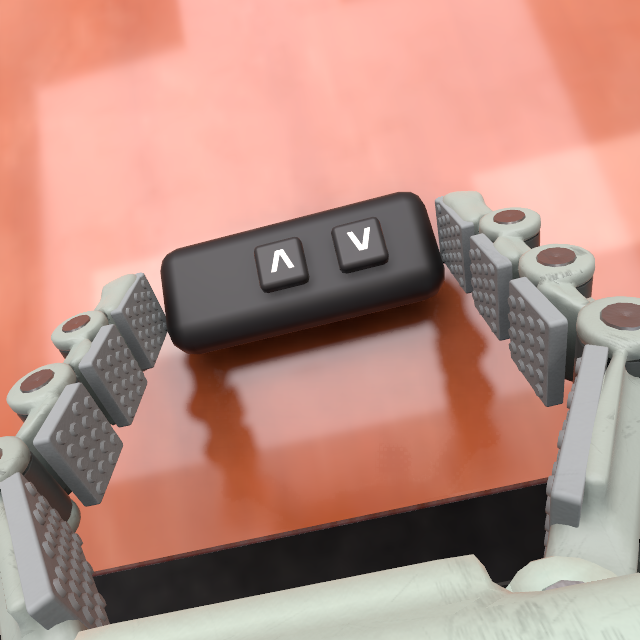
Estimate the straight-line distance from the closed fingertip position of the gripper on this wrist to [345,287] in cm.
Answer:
1.6

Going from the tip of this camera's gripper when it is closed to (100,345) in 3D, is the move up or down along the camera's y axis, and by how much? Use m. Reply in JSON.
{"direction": "down", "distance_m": 0.019}

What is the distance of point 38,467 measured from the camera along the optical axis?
9.7 centimetres

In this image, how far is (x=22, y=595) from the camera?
6.7 centimetres

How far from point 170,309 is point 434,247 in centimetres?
8.9

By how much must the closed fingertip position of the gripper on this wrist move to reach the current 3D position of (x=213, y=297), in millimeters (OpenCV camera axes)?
(-27, 5, 7)

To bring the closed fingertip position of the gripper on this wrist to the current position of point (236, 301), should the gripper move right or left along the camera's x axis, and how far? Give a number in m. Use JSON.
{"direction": "left", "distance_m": 0.019}

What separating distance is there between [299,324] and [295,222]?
34 mm

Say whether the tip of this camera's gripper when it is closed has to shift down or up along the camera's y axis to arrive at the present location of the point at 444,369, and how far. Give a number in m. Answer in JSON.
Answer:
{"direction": "down", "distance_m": 0.030}

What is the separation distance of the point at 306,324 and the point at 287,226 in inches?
1.32

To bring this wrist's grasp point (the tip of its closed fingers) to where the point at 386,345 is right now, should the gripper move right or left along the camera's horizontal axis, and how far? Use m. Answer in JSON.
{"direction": "right", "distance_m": 0.031}

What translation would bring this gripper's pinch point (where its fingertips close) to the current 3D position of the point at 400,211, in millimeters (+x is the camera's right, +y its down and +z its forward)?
(34, -23, 7)

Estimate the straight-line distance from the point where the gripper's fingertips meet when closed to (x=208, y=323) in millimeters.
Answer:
32

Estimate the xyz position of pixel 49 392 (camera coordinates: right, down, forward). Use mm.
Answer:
(-61, 16, 107)

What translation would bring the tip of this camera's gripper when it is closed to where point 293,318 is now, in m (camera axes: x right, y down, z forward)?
(-0.001, 0.012, 0.005)

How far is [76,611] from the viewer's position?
0.07m

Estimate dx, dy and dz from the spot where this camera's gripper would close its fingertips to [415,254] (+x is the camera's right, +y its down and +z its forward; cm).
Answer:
(3.8, -0.8, 0.2)

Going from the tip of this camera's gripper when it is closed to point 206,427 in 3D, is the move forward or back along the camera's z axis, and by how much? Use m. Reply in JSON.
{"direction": "forward", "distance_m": 0.024}

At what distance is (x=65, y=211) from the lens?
8.17 inches

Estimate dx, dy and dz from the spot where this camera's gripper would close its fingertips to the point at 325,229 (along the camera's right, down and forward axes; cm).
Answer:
(0.9, -1.7, 0.9)
